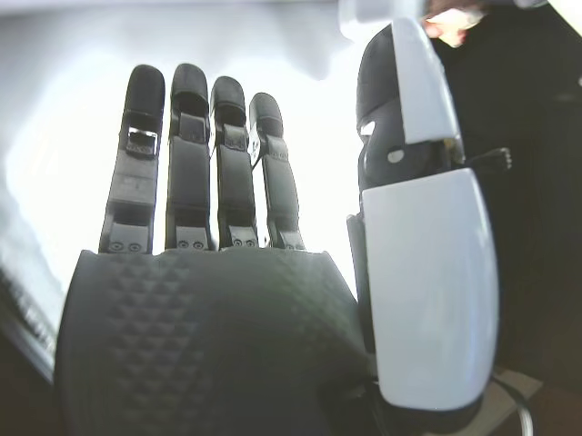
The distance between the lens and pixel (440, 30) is 0.319 m.
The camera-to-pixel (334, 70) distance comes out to 0.439 m.
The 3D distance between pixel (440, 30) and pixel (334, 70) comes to 0.162 m.
